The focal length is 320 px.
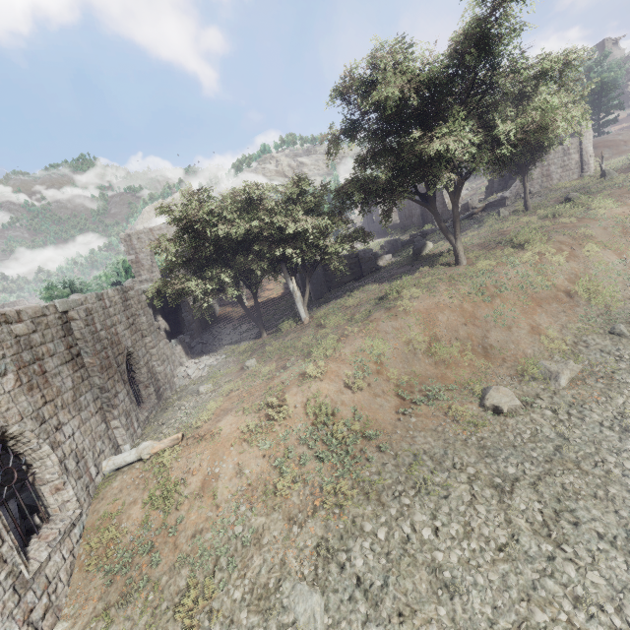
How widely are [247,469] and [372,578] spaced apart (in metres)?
4.33

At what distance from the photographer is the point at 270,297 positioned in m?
34.6

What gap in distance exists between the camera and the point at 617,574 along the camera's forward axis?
6465 millimetres

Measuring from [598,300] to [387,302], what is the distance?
923 centimetres

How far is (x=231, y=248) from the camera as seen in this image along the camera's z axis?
723 inches

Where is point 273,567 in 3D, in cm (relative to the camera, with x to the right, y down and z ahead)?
(-100, 602, 751)

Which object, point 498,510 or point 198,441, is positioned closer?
point 498,510

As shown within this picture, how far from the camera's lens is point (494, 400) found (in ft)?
36.3

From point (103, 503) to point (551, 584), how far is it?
38.4ft

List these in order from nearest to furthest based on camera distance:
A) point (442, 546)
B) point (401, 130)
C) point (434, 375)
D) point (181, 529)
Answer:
point (442, 546) < point (181, 529) < point (434, 375) < point (401, 130)

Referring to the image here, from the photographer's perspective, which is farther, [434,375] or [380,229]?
[380,229]

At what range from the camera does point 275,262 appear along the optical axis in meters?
18.0

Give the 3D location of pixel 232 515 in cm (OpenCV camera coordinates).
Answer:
(-225, 548, 861)

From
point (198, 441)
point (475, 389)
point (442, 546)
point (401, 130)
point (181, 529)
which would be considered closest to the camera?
point (442, 546)

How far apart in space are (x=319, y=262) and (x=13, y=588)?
16.7 metres

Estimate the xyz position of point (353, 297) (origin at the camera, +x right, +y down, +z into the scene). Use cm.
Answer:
(245, -109, 1988)

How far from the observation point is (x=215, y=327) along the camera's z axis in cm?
3023

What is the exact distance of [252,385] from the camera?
13391 mm

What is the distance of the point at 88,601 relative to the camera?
771 centimetres

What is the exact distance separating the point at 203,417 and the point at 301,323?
8.62m

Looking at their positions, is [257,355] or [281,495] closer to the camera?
[281,495]

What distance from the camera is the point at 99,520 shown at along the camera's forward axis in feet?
30.1

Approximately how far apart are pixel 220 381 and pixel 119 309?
5915 mm
